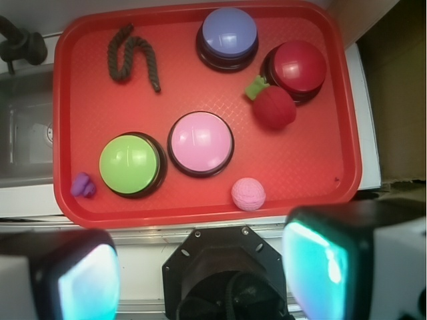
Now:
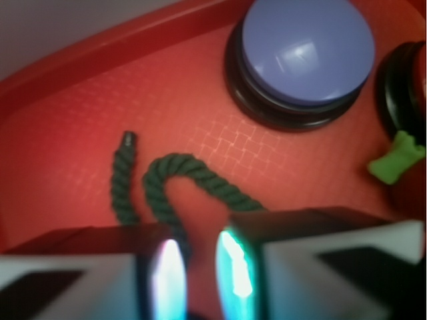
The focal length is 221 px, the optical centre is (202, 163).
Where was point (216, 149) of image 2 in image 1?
[186, 72]
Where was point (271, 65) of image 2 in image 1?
[213, 41]
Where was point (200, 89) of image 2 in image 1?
[187, 47]
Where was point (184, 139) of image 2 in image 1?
[174, 64]
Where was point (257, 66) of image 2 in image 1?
[208, 40]
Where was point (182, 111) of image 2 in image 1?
[177, 54]
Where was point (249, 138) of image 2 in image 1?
[201, 72]
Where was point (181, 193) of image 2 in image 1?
[166, 85]
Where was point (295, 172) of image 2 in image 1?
[216, 90]
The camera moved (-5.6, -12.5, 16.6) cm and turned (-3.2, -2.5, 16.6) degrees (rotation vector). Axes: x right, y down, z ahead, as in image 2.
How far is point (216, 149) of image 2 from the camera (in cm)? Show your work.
Match in image 1: (186, 72)
Lens distortion: small
Corrected for the turn = (186, 72) rotated by (3.2, 2.5, -16.6) degrees = (168, 65)
Parallax in y = 65 − 149 = -84 px
Pixels from centre = 65 − 163 = -98 px
Depth = (focal length × move down − pixels from centre × move ahead) ÷ parallax = (221 × (-12.5) − (-98) × 16.6) ÷ (-84) = (-2762.5 − (-1626.8)) ÷ (-84) = -1135.7 ÷ (-84) = 13.5 cm
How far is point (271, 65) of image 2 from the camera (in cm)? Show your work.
Match in image 1: (213, 41)
Lens distortion: small
Corrected for the turn = (213, 41) rotated by (3.2, 2.5, -16.6) degrees = (185, 25)
Parallax in x = 185 − 271 = -86 px
Pixels from centre = 185 − 202 = -17 px
Depth = (focal length × move right − pixels from centre × move ahead) ÷ parallax = (221 × (-5.6) − (-17) × 16.6) ÷ (-86) = (-1237.6 − (-282.2)) ÷ (-86) = -955.4 ÷ (-86) = 11.1 cm
